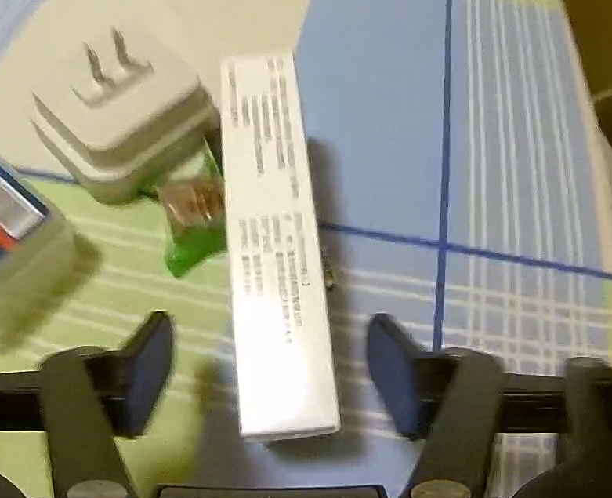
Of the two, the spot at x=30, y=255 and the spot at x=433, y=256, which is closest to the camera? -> The spot at x=30, y=255
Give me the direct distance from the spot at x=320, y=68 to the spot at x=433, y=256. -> 10.8 cm
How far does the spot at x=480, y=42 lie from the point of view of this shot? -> 29.0 cm
